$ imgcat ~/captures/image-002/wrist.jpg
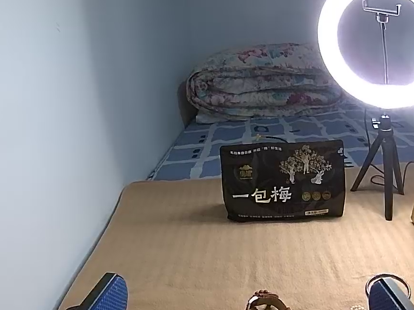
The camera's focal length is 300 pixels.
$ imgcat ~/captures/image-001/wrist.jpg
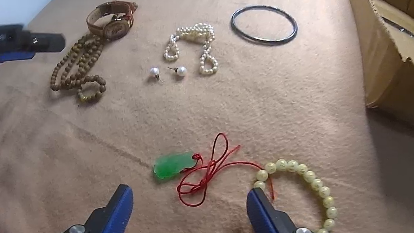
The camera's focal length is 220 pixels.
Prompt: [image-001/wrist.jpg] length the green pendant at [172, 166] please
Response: around 1.2 inches

